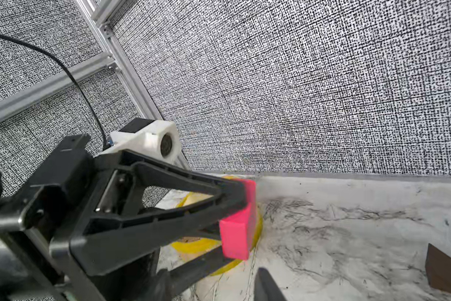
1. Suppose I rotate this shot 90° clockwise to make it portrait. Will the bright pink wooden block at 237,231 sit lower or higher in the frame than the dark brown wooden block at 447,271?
higher
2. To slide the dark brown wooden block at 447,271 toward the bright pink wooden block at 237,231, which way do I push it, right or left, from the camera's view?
left
